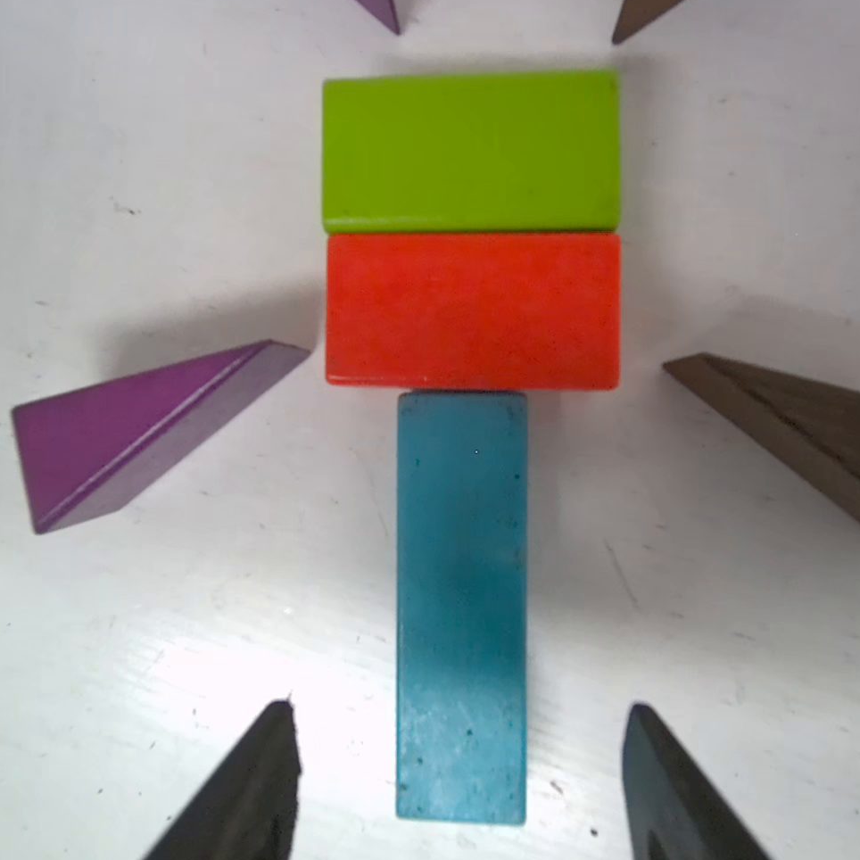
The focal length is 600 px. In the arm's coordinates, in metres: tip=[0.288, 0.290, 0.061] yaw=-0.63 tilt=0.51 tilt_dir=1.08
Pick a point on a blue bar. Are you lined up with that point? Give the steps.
Blue bar: pixel (462, 561)
Going straight down, the gripper lands at: (461, 646)
Gap right in the picture ≈ 0.001 m
Gap up in the picture ≈ 0.018 m
Picture right, in the arm's axes = (cos(yaw), sin(yaw)) = (cos(-0.63), sin(-0.63)) = (0.808, -0.589)
Picture up, in the arm's axes = (-sin(yaw), cos(yaw)) = (0.589, 0.808)
Move = gap right · picture right + gap up · picture up = 0.001 · (0.808, -0.589) + 0.018 · (0.589, 0.808) = (0.011, 0.014) m
Goal = tip + move = (0.288, 0.290) + (0.011, 0.014) = (0.299, 0.304) m
Length of the move = √(0.011² + 0.014²) = 0.018 m
Lined up (within 0.02 m)? 0.018 < 0.02, so yes
